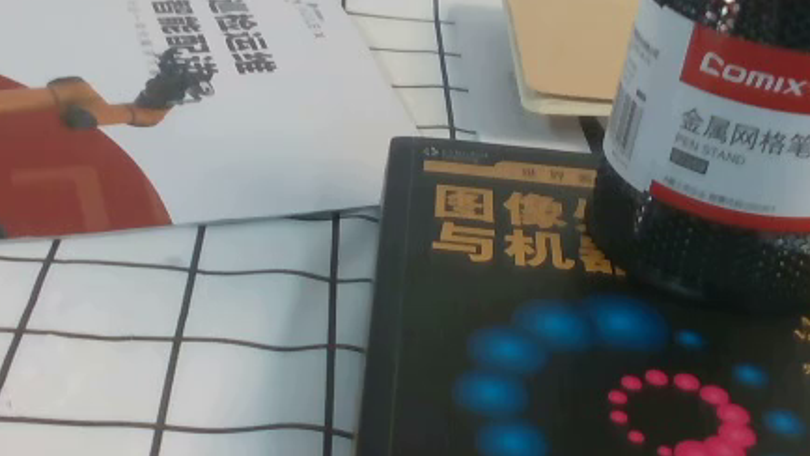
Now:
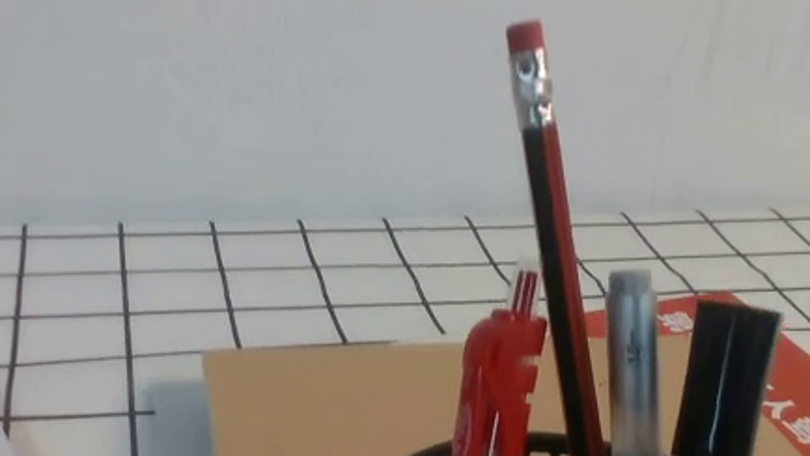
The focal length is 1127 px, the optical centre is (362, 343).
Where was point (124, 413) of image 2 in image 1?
[431, 21]
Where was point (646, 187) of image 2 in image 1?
out of view
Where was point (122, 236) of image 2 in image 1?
out of view
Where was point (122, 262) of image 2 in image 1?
out of view
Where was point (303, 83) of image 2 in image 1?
out of view
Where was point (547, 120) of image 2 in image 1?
out of view
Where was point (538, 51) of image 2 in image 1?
out of view
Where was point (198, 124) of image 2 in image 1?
out of view
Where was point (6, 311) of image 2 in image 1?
out of view
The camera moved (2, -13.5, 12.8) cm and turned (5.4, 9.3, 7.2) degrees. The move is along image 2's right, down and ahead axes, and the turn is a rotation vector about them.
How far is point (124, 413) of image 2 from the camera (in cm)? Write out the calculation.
In image 1: (431, 21)
Lens distortion: small
Corrected for the turn = (431, 21) rotated by (-5.4, -9.3, -7.2) degrees = (215, 137)
Shift in y = 137 - 413 = -276 px
Pixels from centre = 137 - 343 = -206 px
Depth = (focal length × move down - pixels from centre × move ahead) / shift = (1127 × (-13.5) - (-206) × 12.8) / (-276) = (-15214.5 - (-2636.8)) / (-276) = -12577.7 / (-276) = 45.6 cm
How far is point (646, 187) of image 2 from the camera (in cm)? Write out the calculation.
In image 1: out of view, so can't triangulate
Depth by eye ≈ 66.0 cm
